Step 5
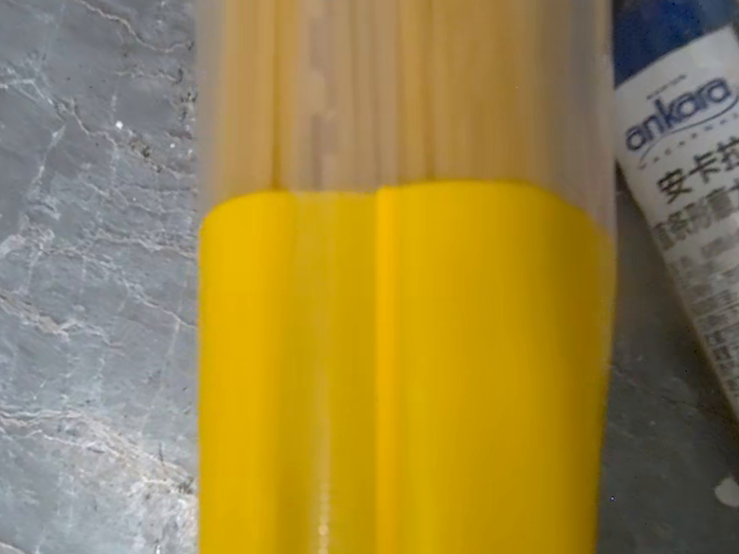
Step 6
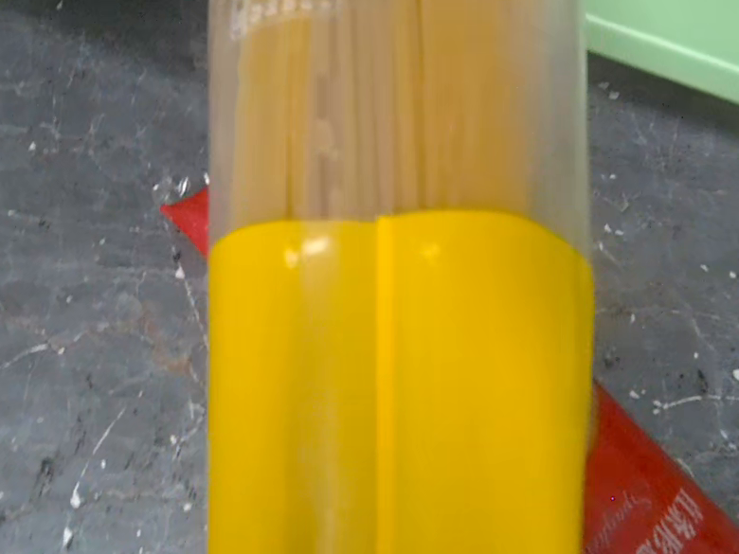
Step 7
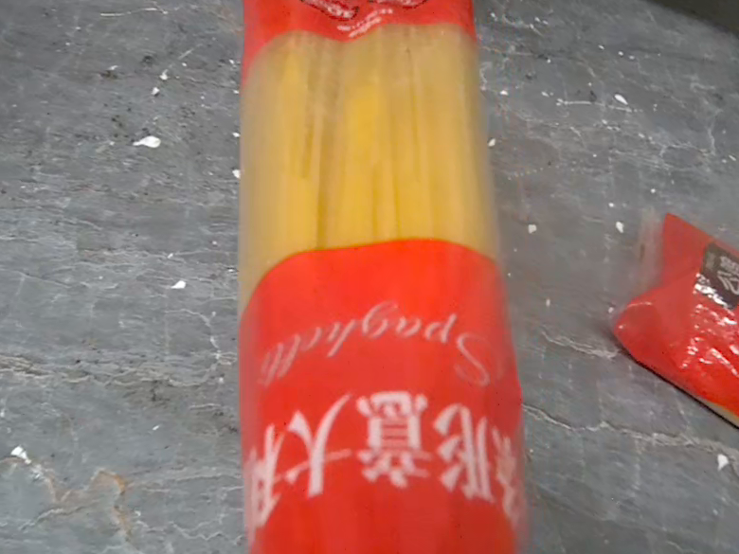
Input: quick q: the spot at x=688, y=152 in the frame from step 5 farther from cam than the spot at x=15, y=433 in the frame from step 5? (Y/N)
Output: N
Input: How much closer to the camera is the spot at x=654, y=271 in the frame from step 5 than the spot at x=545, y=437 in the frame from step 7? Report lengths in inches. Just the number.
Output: 3.5
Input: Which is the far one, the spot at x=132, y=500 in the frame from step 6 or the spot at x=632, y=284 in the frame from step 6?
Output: spot at x=632, y=284 in the frame from step 6
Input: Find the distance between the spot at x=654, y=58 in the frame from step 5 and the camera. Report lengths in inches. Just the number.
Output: 6.5
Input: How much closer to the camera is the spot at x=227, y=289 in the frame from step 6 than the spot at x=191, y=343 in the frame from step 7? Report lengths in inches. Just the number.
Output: 8.3
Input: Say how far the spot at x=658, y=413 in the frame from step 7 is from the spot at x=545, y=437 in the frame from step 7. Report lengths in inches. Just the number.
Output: 2.3
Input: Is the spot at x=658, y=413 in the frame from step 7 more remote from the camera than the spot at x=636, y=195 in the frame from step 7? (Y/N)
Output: N
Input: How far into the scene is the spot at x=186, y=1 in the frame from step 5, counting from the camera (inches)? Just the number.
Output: 8.4
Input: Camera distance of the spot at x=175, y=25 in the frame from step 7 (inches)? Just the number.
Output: 16.0
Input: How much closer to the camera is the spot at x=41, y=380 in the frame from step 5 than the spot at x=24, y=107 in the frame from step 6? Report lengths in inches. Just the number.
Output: 4.5
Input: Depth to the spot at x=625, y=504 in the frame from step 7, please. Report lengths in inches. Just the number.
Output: 10.1
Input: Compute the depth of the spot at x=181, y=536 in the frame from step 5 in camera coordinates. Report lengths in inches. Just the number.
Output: 7.3
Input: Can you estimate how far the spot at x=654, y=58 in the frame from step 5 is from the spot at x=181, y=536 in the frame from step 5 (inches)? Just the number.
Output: 7.1
